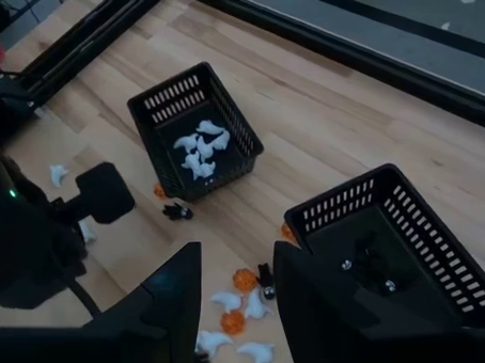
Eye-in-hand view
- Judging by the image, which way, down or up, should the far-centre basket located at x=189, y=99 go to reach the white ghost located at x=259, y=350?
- Down
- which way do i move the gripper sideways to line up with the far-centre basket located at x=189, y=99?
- Left
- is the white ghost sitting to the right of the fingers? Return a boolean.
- True
